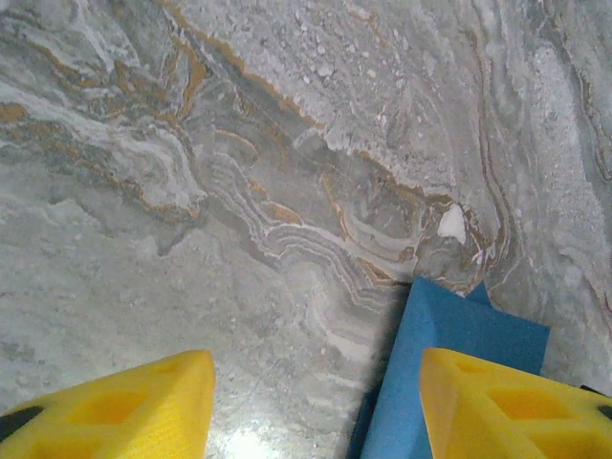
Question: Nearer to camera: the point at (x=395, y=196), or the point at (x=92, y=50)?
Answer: the point at (x=92, y=50)

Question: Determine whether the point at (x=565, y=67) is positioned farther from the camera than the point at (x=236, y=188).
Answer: yes

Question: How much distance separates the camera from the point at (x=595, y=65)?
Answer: approx. 9.7 inches

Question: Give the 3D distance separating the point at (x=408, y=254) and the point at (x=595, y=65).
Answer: approx. 8.1 inches

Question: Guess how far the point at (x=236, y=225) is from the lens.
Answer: approx. 5.0 inches

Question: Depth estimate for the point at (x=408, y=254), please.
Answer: approx. 6.7 inches

